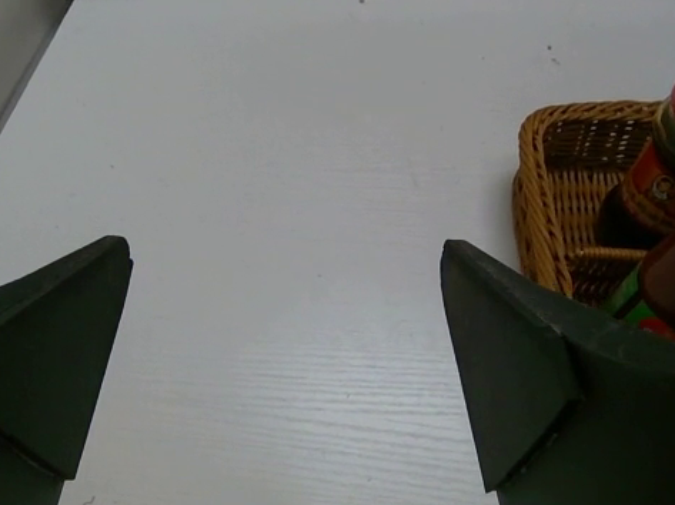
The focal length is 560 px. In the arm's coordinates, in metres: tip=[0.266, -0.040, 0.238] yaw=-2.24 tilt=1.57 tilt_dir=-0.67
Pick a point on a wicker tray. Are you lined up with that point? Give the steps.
Wicker tray: at (577, 147)
Spot straight below the gripper: (306, 462)
Error right in the picture ≈ 0.202 m
Error up in the picture ≈ 0.207 m
Picture right, in the arm's axes = (cos(yaw), sin(yaw)) = (cos(-2.24), sin(-2.24)) = (-0.620, -0.784)
Picture up, in the arm's axes = (-sin(yaw), cos(yaw)) = (0.784, -0.620)
Move = error right * picture right + error up * picture up = 0.202 * (-0.620, -0.784) + 0.207 * (0.784, -0.620) = (0.037, -0.287) m
New position = tip + move = (0.266, -0.040) + (0.037, -0.287) = (0.303, -0.327) m
Distance to move = sqrt(0.037^2 + (-0.287)^2) = 0.289 m
Lined up (within 0.02 m)? 0.289 >= 0.02, so no
